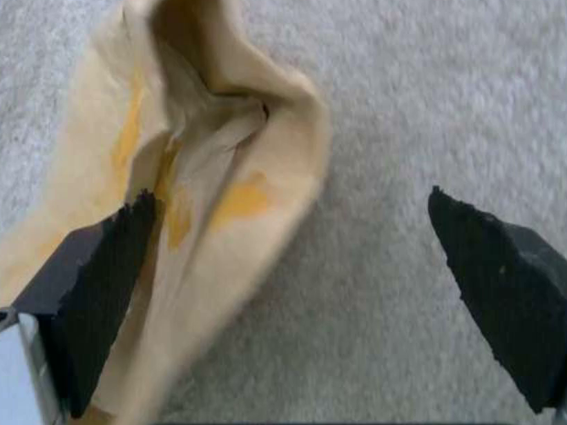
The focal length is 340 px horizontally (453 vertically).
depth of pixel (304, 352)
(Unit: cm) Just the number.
15.0
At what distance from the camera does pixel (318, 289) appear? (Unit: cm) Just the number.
15.4
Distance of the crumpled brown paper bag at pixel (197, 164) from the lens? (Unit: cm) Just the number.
16.6
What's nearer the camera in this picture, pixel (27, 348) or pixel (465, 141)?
pixel (27, 348)
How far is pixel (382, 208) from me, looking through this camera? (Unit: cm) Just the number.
15.2
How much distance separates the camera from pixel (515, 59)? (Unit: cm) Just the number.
14.6
